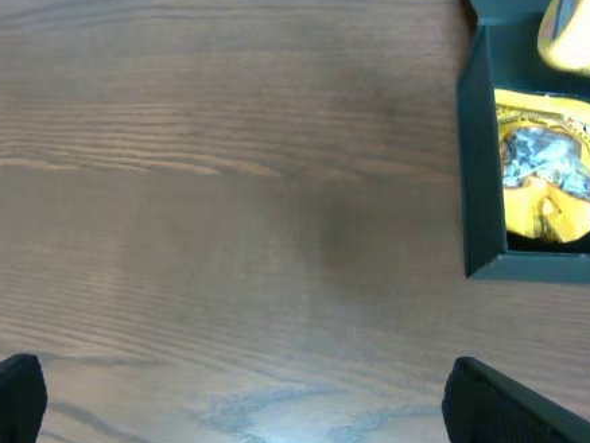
Compared with the jaws, the yellow candy bag at (x=555, y=129) is off to the right.
Compared with the jaws, the box at (x=511, y=257) is off to the right.
